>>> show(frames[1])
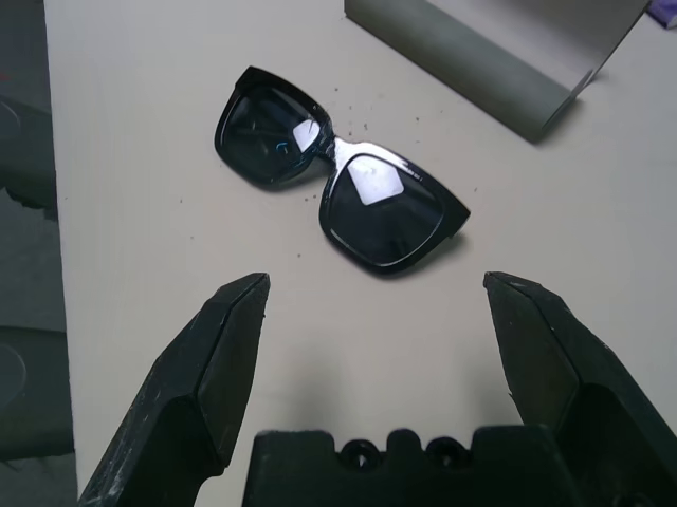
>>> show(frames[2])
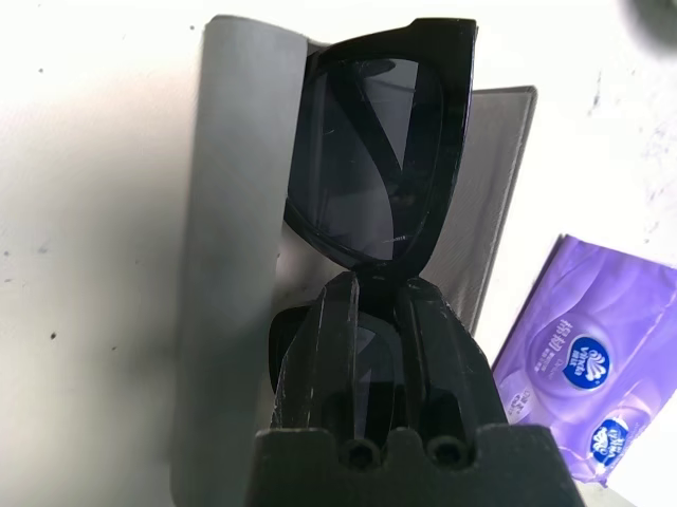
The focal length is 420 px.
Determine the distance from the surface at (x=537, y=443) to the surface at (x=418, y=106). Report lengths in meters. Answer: 0.079m
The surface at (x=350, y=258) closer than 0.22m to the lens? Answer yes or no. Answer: yes
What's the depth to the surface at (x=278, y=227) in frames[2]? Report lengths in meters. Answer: 0.117m
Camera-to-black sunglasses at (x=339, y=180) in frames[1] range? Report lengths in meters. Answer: 0.199m
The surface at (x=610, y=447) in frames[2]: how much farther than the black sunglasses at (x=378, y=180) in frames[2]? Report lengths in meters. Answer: 0.088m
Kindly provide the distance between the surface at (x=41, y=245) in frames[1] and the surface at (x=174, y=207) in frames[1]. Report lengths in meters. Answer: 1.163m
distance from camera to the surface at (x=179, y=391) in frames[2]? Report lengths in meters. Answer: 0.133m
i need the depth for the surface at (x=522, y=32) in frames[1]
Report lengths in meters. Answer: 0.278m
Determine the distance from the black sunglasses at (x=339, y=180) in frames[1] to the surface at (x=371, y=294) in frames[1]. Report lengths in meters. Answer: 0.057m
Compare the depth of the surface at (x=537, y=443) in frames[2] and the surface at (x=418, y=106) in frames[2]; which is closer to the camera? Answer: the surface at (x=537, y=443) in frames[2]
